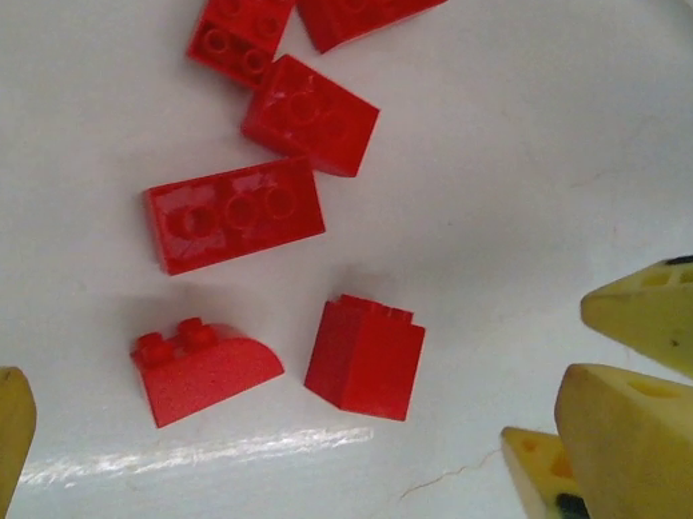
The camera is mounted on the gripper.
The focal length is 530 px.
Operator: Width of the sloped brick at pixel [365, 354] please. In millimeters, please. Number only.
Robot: 43
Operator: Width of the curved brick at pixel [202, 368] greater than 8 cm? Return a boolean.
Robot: false
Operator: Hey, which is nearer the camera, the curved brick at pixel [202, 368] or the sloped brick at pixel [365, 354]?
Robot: curved brick
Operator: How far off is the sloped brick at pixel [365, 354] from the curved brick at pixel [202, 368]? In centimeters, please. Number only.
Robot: 6.4
